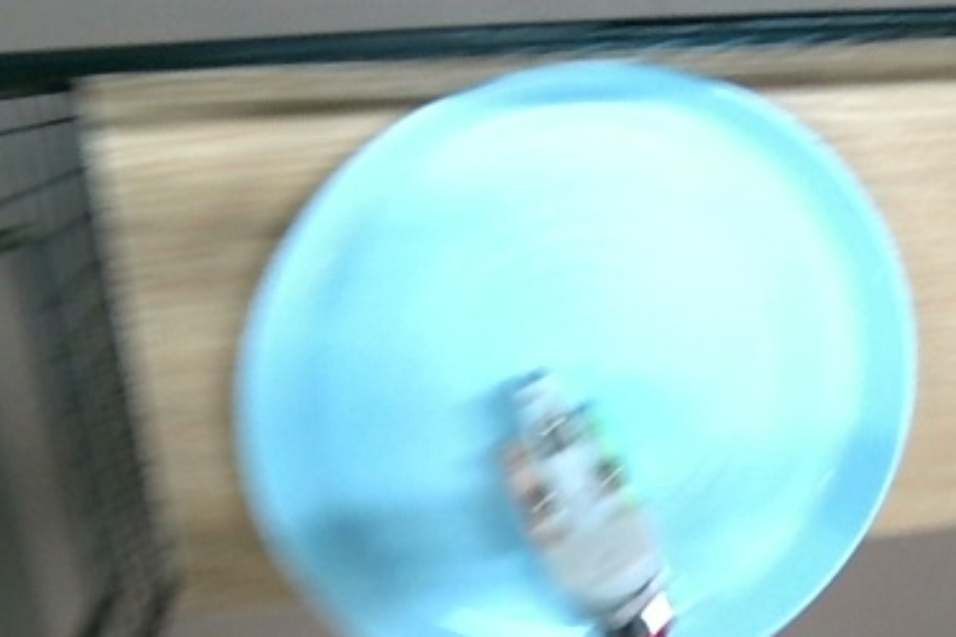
**Question:** Does the light blue plate seen at x=627, y=231 stretch wider than 9 centimeters?
**Answer:** Yep.

**Question:** Estimate the distance between the camera and the light blue plate seen at x=627, y=231.
**Answer:** 28.1 centimeters.

